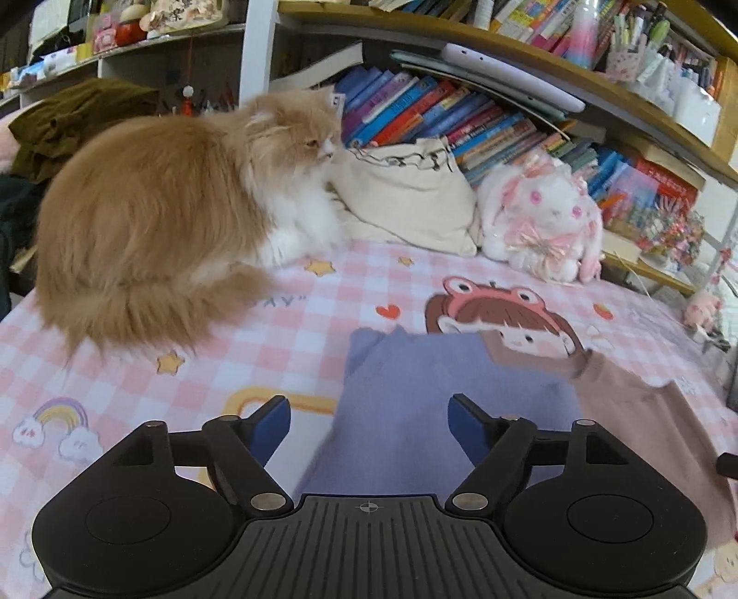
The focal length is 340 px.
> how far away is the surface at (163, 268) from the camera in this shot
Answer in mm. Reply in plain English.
From where the picture was taken, the surface at (163, 268) is about 269 millimetres away.
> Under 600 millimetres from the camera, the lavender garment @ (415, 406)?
yes
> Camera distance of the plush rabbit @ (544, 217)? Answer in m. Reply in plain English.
The distance between the lens and the plush rabbit @ (544, 217) is 0.411 metres.
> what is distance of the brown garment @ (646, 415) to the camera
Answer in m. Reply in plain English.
From the viewpoint of this photo, the brown garment @ (646, 415) is 0.258 metres away.
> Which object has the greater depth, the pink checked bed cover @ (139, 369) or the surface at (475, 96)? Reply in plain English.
Between the pink checked bed cover @ (139, 369) and the surface at (475, 96), the object deeper in the scene is the surface at (475, 96).
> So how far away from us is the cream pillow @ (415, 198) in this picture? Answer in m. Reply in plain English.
The cream pillow @ (415, 198) sits 0.469 metres from the camera.
